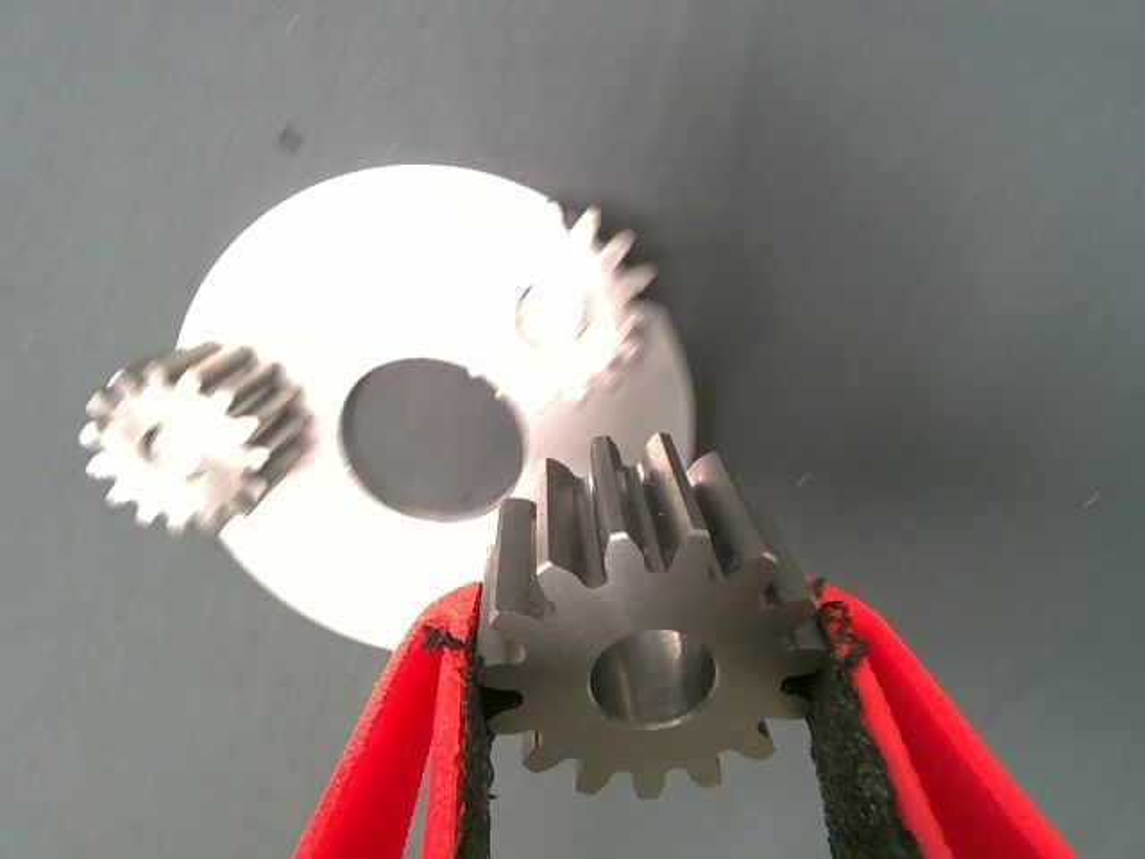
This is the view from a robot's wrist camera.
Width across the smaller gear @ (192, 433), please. Best guess: 4.5 cm.
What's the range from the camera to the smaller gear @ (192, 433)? 15.3 cm or so.
